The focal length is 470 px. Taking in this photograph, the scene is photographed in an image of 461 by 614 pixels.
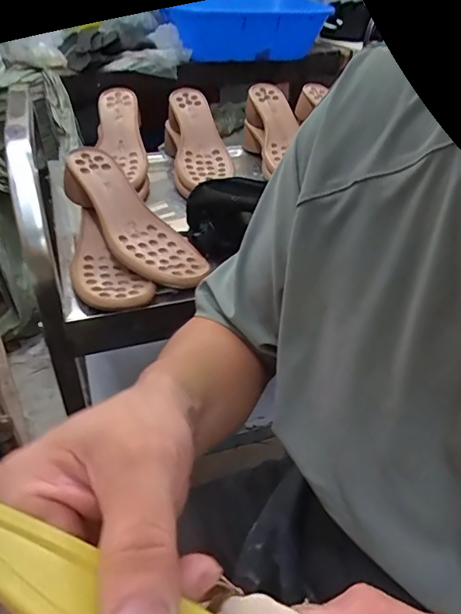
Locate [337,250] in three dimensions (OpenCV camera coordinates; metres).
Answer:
(0.067, -0.036, 0.294)

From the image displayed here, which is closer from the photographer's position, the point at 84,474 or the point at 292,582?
the point at 84,474

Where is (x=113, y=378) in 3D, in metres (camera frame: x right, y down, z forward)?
(-0.143, 0.088, 0.571)

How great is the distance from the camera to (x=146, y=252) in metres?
0.55

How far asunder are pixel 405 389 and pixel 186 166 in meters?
0.58

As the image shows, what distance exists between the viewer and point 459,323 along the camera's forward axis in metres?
0.24

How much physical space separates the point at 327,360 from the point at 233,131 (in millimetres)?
1720

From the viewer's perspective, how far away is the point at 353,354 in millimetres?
298

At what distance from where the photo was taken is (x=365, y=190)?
0.27m

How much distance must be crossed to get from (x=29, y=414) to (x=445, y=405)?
1.24 metres

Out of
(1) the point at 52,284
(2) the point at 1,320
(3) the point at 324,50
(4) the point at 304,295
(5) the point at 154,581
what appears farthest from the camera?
(3) the point at 324,50

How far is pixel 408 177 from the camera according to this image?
25.4 cm

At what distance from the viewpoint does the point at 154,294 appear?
51.6 cm

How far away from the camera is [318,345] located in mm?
325

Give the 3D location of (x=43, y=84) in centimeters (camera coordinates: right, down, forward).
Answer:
(-60.7, -72.4, 152.0)

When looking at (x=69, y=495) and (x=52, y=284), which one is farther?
(x=52, y=284)

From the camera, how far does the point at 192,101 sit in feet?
2.75

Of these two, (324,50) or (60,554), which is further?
(324,50)

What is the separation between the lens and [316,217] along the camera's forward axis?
11.80 inches

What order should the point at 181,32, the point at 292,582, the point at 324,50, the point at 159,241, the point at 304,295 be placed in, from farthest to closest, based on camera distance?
1. the point at 324,50
2. the point at 181,32
3. the point at 159,241
4. the point at 292,582
5. the point at 304,295

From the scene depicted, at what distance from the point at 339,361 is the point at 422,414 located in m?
0.06

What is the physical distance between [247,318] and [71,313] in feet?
0.86

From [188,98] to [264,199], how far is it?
22.30 inches
